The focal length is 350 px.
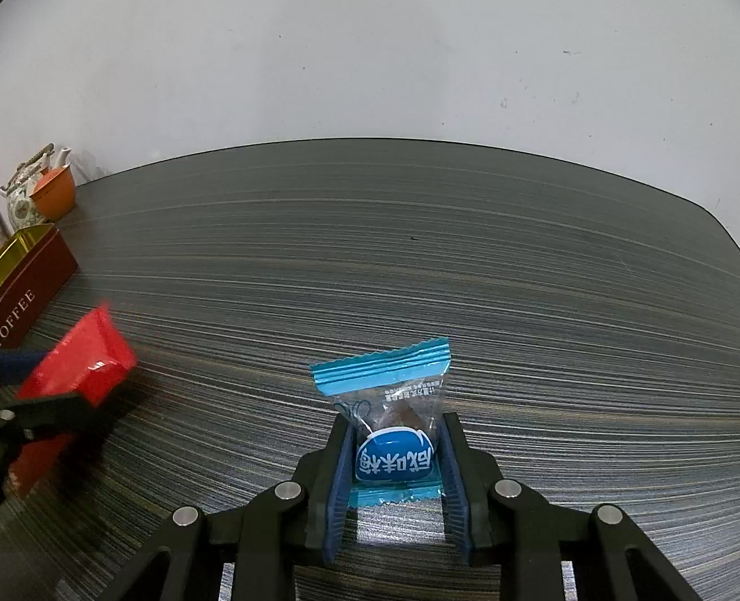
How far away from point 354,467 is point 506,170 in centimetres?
28.6

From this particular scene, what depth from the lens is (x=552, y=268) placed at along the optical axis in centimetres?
18.6

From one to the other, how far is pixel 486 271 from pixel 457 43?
253 millimetres

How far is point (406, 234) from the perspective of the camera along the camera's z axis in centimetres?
21.3

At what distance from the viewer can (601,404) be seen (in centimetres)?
12.1

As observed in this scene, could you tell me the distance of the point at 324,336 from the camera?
15.9 centimetres

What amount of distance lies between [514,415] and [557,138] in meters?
0.318

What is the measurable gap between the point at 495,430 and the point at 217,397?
11.8 centimetres

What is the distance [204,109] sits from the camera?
1.179 feet

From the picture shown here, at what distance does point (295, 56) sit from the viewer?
30.3 cm

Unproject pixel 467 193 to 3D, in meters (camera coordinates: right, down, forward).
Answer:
(0.074, -0.084, 0.251)

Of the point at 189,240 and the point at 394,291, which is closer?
the point at 394,291

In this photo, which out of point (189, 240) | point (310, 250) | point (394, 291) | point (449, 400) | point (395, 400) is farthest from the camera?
point (189, 240)

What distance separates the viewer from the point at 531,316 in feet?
0.524

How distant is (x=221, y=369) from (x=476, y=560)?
134 millimetres

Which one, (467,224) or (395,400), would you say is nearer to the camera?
(395,400)

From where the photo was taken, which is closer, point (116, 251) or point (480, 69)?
point (116, 251)

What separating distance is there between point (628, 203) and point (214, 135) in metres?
0.478

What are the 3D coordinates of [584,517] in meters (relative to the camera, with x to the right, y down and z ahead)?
(0.050, 0.050, 0.057)

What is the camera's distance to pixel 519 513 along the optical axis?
0.195 ft

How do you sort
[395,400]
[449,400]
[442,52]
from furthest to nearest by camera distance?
[442,52] → [449,400] → [395,400]

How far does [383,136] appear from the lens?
353 millimetres

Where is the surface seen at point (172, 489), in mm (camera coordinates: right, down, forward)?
(-82, 73, 108)
